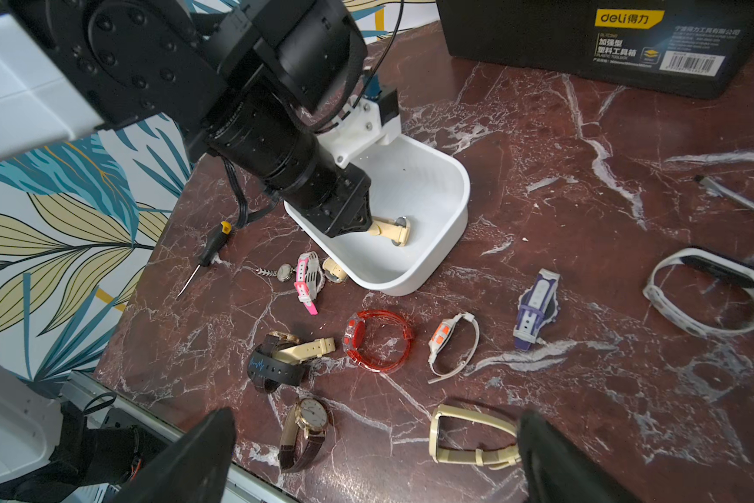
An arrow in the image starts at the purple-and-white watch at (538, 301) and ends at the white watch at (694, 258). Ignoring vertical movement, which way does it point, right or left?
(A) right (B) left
(A) right
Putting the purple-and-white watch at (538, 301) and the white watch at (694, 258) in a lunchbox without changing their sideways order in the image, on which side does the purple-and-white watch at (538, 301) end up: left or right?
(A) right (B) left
(B) left
